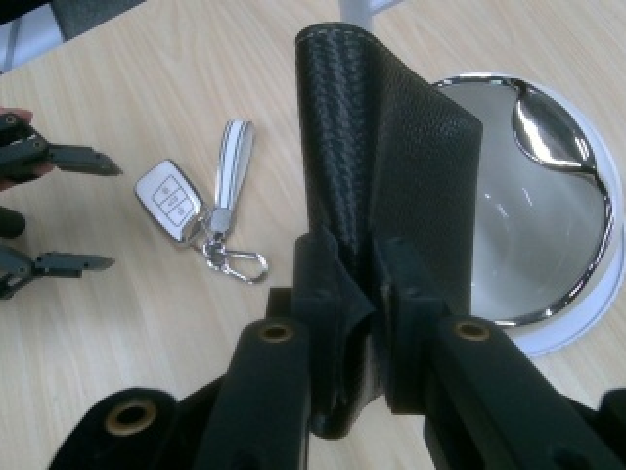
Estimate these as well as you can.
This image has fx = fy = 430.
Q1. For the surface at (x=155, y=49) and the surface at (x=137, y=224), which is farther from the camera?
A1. The surface at (x=155, y=49)

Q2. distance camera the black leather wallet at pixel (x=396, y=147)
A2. 0.144 meters

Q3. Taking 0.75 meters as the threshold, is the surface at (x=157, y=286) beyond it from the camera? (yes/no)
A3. No

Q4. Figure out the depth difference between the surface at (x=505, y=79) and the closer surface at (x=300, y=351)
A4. 0.129 meters

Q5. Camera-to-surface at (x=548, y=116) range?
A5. 0.185 meters

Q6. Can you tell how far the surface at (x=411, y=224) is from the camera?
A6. 0.162 meters

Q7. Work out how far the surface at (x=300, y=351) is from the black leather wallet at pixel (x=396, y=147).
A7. 0.094 meters

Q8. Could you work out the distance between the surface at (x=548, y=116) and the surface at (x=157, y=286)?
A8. 0.269 meters

